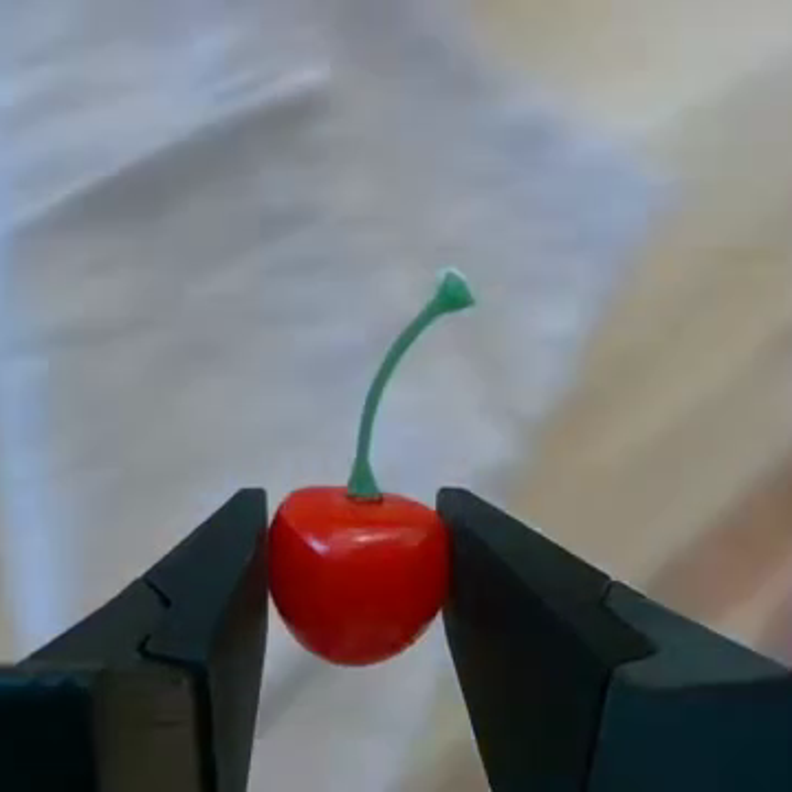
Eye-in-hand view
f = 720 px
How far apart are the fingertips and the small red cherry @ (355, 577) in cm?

2.0cm.

